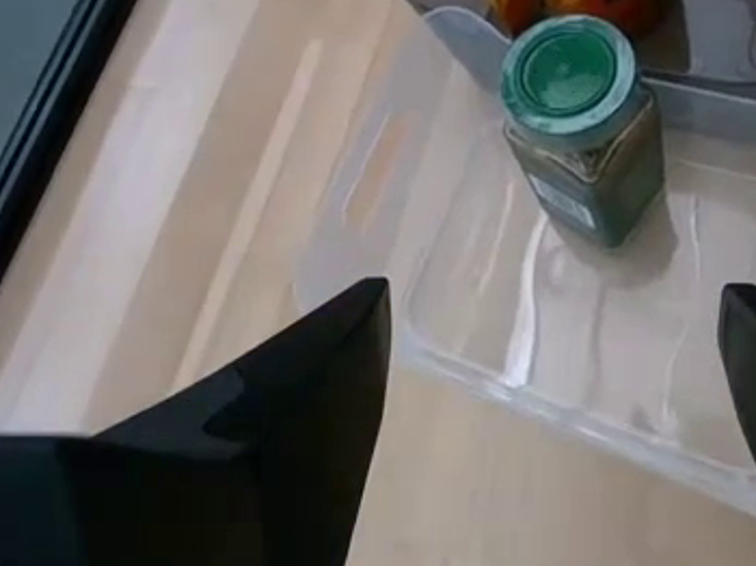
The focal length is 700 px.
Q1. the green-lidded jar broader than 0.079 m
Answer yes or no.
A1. no

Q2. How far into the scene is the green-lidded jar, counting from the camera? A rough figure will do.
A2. 0.22 m

